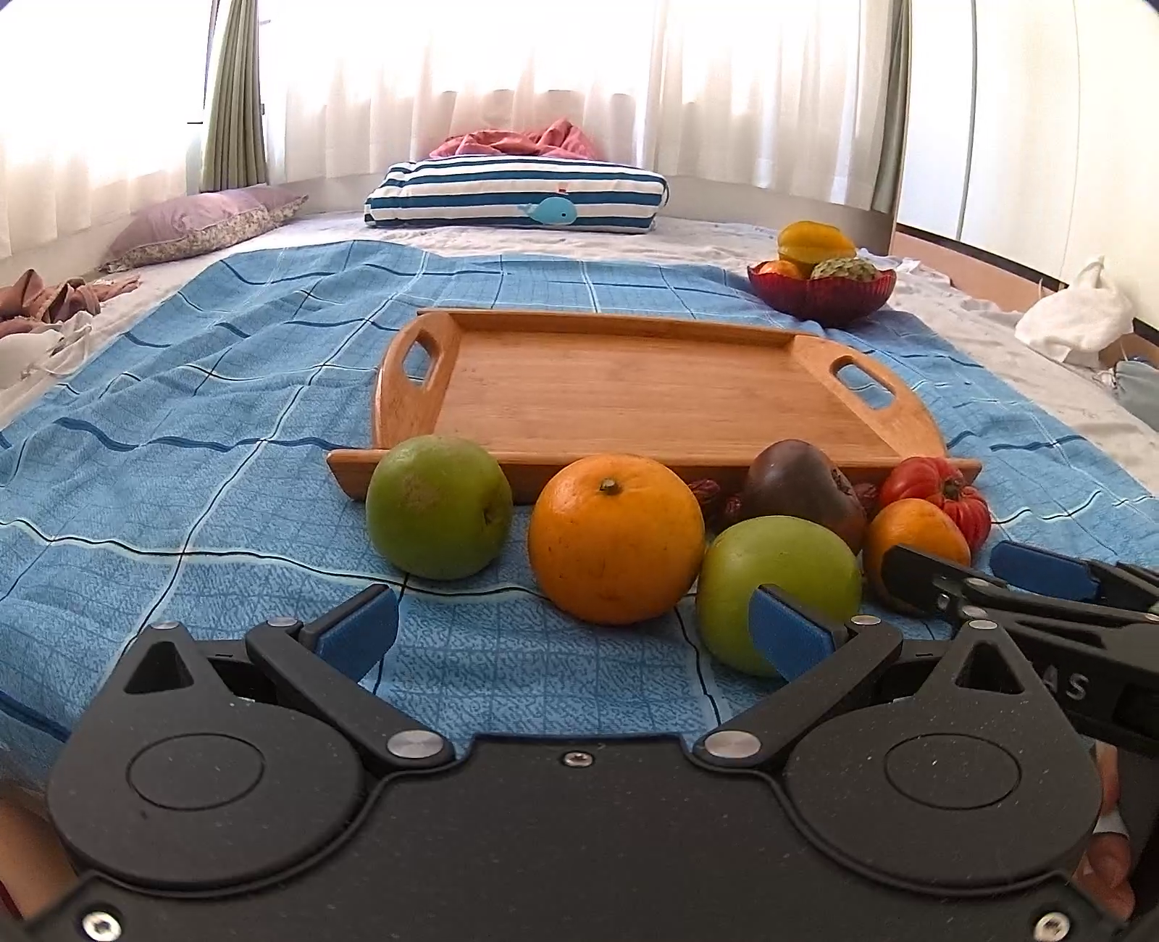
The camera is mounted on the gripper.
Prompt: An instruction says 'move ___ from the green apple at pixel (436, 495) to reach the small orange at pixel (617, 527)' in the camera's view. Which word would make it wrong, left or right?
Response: left

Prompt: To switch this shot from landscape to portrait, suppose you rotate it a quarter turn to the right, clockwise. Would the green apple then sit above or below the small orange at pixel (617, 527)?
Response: above

